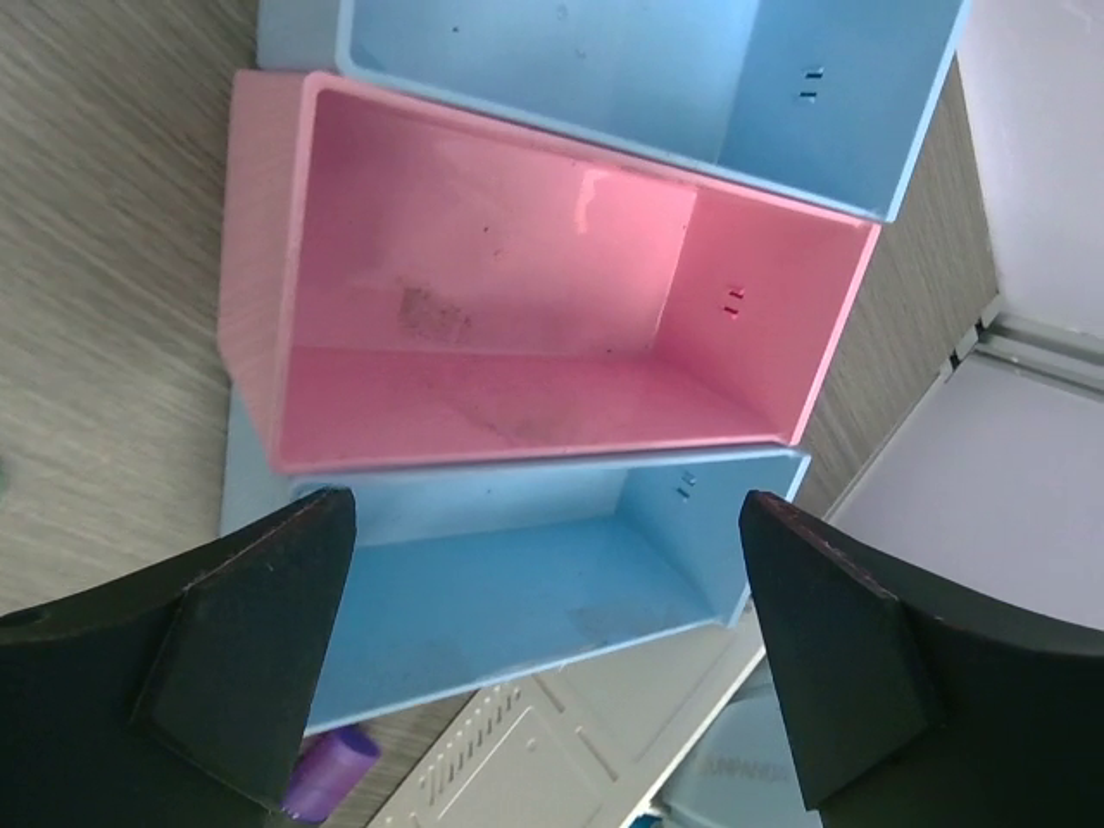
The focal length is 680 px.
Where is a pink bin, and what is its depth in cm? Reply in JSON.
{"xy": [457, 285], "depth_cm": 21.6}
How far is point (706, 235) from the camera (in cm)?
25.1
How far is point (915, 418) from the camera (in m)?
0.490
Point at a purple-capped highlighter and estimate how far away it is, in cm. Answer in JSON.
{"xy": [338, 759], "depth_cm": 25.4}
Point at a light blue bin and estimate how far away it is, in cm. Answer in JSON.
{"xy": [802, 99], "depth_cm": 22.0}
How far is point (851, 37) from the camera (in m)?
0.206
